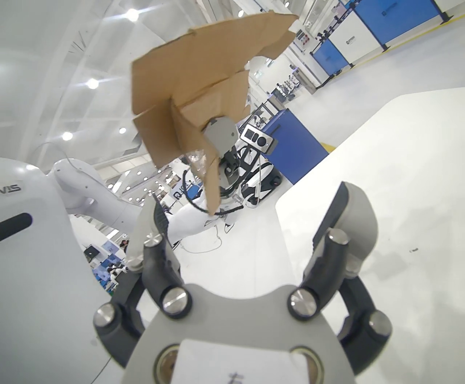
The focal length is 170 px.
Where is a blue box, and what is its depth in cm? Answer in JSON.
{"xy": [298, 152], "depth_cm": 147.7}
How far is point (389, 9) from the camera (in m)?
2.883
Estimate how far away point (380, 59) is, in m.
3.388
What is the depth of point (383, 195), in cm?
36.8
